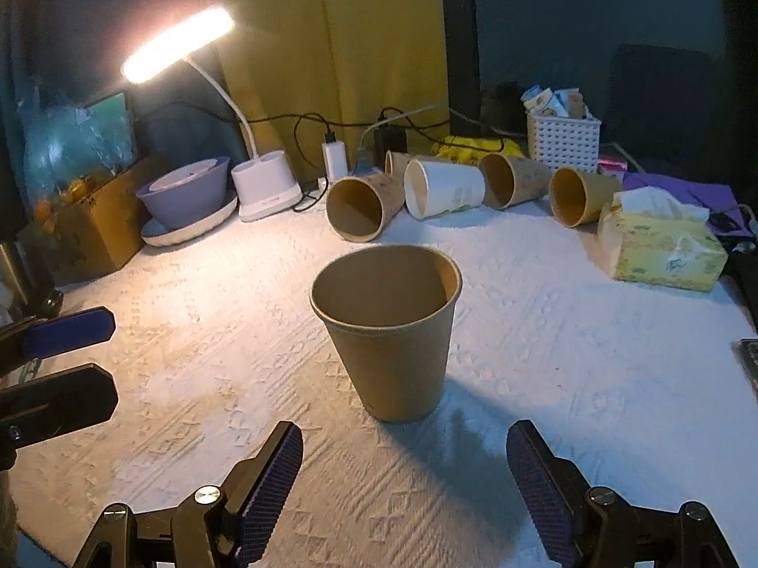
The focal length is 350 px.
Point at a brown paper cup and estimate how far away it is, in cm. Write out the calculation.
Location: (385, 302)
Opposite edges: (364, 407), (394, 245)
Size in the image = √((394 − 364)² + (407 − 245)²) = 165 px
Actual size ≈ 9.2 cm
Distance from the camera = focal length × actual size ÷ size in the image = 350 × 9.2 ÷ 165 = 19.5 cm
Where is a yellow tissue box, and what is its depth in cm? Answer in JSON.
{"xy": [679, 253], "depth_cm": 23.5}
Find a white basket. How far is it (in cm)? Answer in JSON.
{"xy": [559, 140], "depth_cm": 38.5}
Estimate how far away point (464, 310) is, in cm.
27.0
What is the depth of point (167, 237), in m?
0.409
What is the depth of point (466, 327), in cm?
25.6
